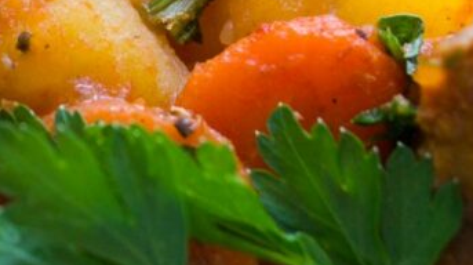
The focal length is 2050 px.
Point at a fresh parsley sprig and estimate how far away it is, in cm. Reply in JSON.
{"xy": [135, 262], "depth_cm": 22.6}
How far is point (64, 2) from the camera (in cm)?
25.8
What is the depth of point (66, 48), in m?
0.255
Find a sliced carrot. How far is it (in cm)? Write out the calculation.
Position in the image: (291, 79)
Opposite edges: (178, 101), (393, 62)
Span in pixels = √((393 − 178)² + (101 − 62)²) = 219 px
Real span ≈ 2.7 cm
Distance from the camera = focal length × real span ÷ span in pixels = 2050 × 2.7 ÷ 219 = 25.3 cm
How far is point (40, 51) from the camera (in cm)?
25.4
